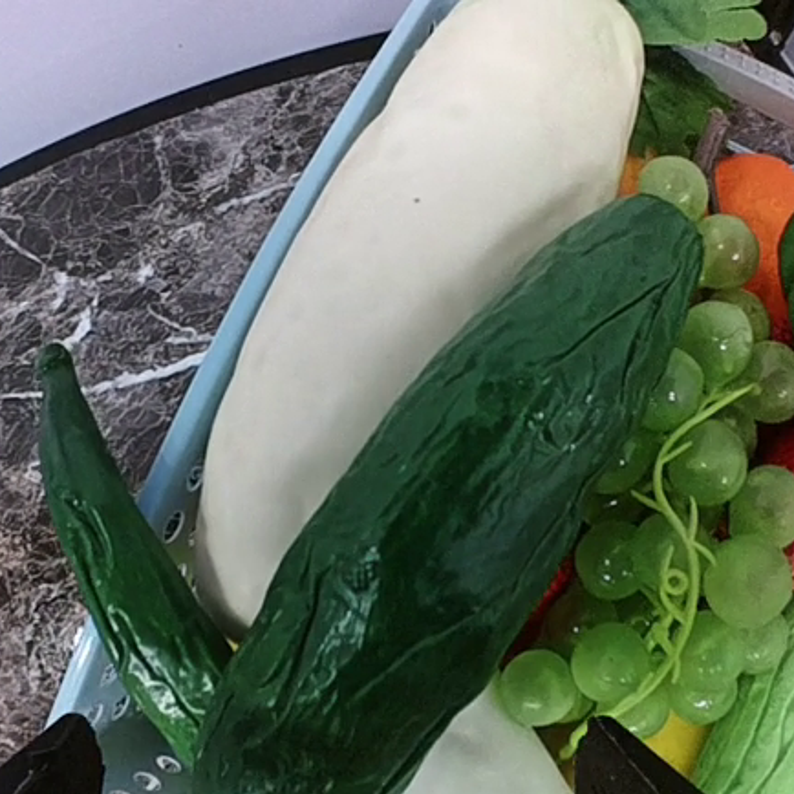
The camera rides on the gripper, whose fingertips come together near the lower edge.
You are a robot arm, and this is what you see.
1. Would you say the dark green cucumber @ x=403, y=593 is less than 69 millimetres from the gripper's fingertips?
Yes.
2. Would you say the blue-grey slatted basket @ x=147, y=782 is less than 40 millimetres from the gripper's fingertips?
No.
